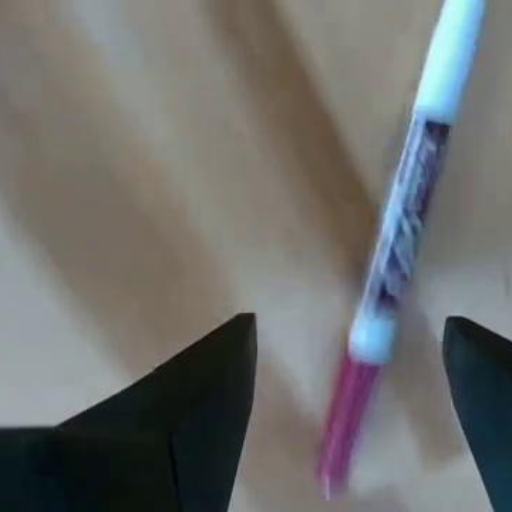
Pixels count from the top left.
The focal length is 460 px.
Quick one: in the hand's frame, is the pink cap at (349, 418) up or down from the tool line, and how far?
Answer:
down: 3.5 centimeters
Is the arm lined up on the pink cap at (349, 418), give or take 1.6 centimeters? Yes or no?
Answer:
no
